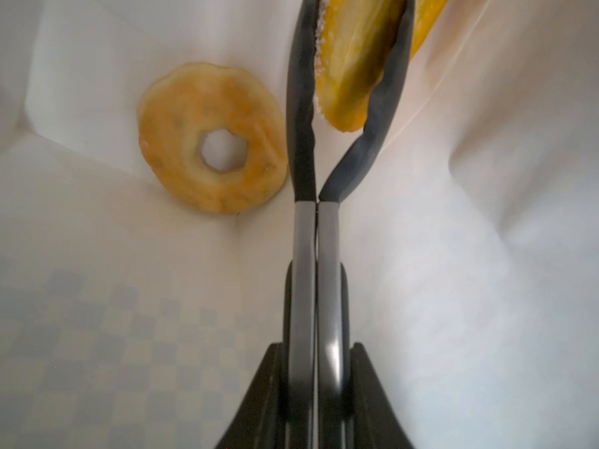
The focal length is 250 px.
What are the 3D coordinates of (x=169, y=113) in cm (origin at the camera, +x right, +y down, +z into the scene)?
(-9.2, -7.4, 18.4)

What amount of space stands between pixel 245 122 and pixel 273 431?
0.604 ft

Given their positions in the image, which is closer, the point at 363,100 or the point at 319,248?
the point at 319,248

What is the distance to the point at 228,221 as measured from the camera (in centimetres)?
26.5

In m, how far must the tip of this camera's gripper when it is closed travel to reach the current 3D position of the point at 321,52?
0.111

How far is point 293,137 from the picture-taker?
8.7 centimetres

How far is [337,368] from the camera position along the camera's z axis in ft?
0.228

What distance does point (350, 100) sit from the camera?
0.345ft

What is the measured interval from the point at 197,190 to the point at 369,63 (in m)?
0.170

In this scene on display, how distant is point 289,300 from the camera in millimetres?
79

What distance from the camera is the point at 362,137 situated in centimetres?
9.0

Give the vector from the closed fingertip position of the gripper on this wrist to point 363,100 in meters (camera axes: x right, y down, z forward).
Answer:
(0.022, -0.098, 0.010)

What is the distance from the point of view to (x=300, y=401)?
0.068 m

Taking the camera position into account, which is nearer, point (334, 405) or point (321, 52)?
point (334, 405)

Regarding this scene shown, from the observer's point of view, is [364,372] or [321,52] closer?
[364,372]

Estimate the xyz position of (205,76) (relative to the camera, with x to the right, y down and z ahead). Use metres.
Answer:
(-0.066, -0.099, 0.181)

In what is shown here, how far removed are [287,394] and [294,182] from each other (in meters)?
0.059

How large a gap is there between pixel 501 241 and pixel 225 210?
0.224 metres

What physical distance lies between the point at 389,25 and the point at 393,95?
2.6 cm

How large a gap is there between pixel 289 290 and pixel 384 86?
0.077m

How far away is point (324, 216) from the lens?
0.081 metres

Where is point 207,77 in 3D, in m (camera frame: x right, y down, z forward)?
(-0.065, -0.098, 0.182)

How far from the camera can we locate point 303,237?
8.0cm
